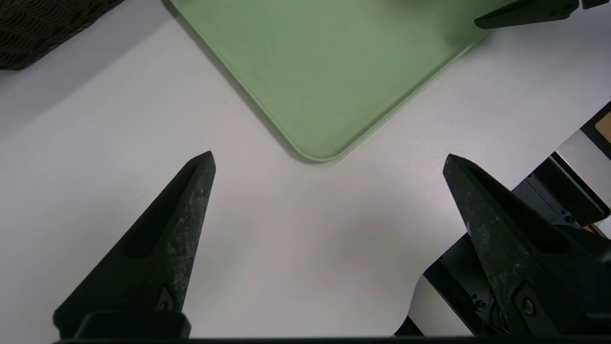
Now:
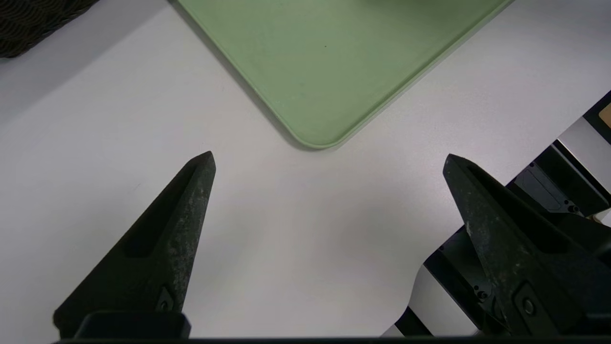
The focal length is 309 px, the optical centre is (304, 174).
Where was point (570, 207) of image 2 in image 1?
[567, 217]
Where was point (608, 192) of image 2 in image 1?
[605, 203]
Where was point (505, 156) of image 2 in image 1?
[504, 167]
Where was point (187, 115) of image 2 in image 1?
[190, 127]
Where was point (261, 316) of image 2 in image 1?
[262, 326]
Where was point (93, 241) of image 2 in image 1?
[96, 252]
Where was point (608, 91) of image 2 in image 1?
[606, 103]
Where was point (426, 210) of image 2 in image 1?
[425, 222]
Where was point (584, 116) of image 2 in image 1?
[582, 129]
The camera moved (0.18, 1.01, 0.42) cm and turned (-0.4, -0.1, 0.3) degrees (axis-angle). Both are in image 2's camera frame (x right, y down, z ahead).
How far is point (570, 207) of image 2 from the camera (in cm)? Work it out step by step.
Same point in image 1: (567, 217)
Lens distortion: small
Without the rotation = (567, 217) rotated by (0.4, 0.1, -0.3) degrees = (568, 213)
Parallax in y = 213 − 207 = 6 px, too small to triangulate
Estimated depth ≈ 42.5 cm
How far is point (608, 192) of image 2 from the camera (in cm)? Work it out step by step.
Same point in image 1: (605, 203)
Lens distortion: small
Without the rotation = (605, 203) rotated by (0.4, 0.1, -0.3) degrees = (606, 199)
Parallax in y = 199 − 192 = 7 px, too small to triangulate
Estimated depth ≈ 41.0 cm
